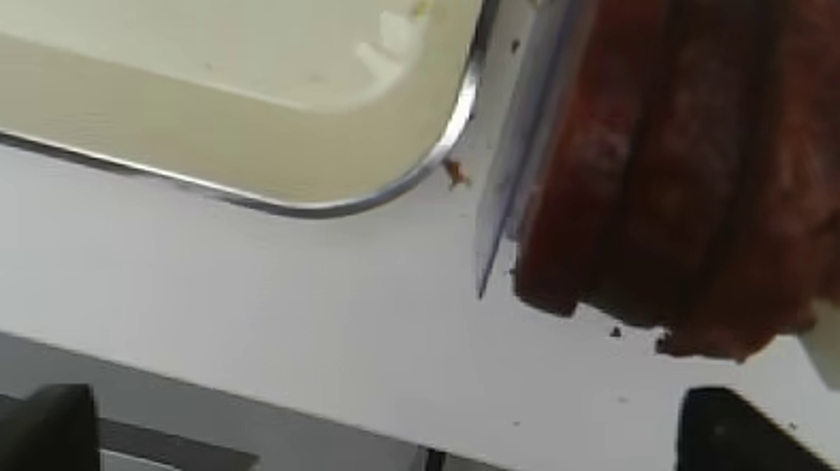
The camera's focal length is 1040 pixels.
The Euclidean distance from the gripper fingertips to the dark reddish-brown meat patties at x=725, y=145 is 0.061 m.
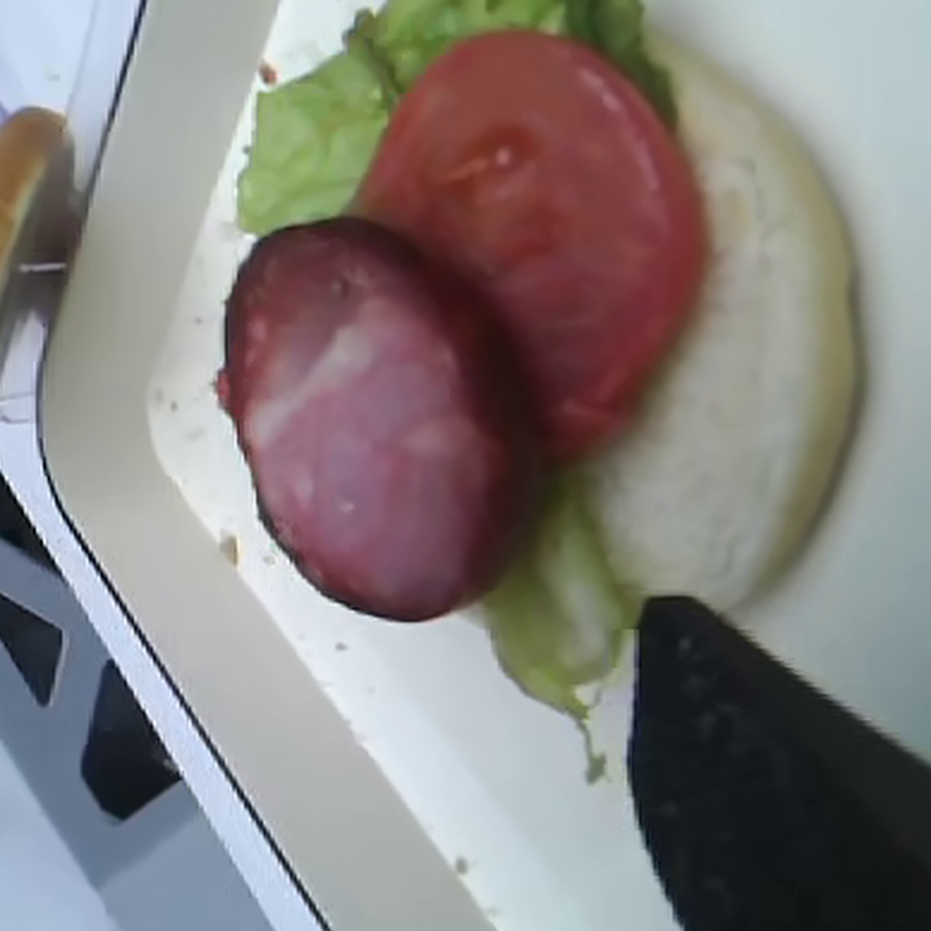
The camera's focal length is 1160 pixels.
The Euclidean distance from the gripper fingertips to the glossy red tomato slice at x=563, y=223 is 0.068 m.
